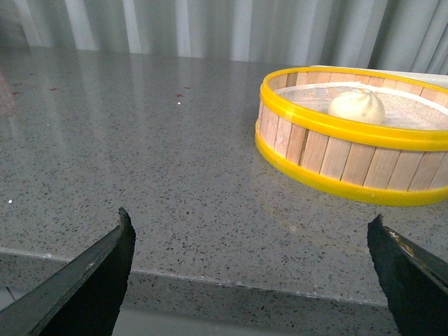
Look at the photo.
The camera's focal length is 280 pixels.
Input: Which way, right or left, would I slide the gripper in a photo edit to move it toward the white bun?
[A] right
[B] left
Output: A
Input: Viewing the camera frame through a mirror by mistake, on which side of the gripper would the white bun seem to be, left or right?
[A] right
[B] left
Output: B
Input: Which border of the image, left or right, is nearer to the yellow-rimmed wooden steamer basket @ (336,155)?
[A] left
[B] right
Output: B
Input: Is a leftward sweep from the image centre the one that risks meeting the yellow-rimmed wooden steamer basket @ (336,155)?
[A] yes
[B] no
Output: B
